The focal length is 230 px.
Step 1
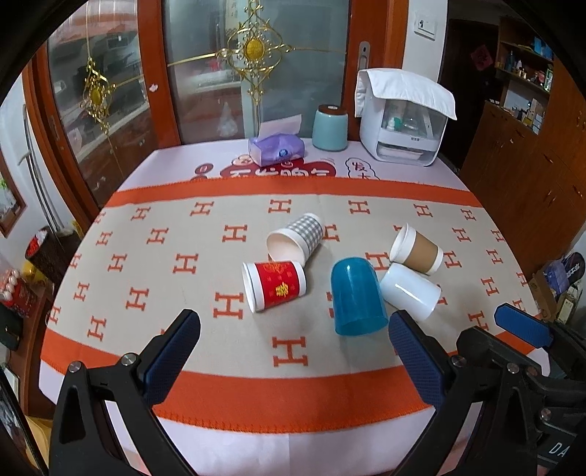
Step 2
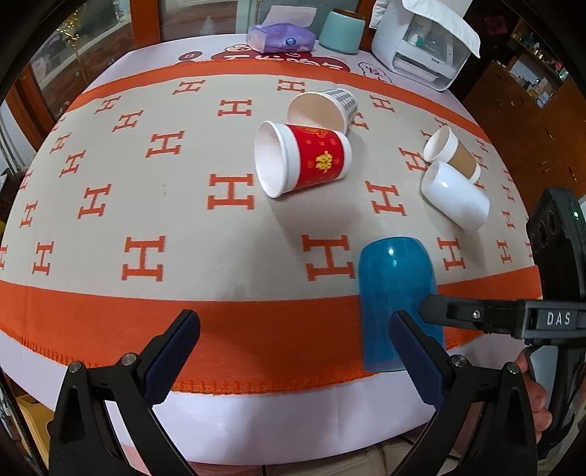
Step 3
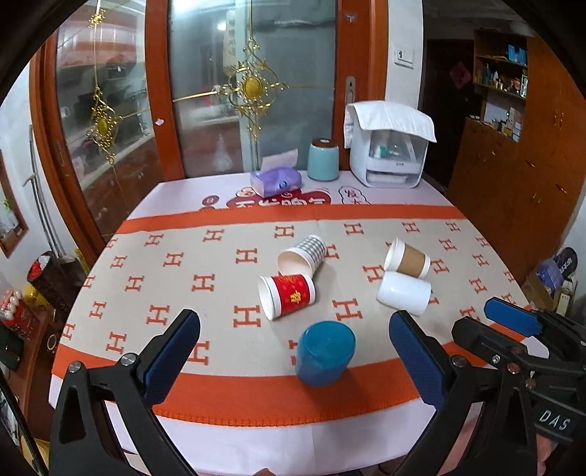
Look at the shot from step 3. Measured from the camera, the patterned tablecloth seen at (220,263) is 47 centimeters away.
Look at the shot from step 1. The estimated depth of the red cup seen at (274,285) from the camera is 29 centimeters.
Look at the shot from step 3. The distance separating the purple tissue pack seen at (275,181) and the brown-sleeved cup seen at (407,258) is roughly 44 centimeters.
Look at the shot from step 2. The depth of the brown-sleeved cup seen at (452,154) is 24 centimeters.
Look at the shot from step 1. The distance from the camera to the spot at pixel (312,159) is 63 centimeters.
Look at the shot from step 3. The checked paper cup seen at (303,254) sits 39 centimeters from the camera.
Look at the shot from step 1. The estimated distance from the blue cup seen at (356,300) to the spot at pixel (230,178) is 45 centimeters.
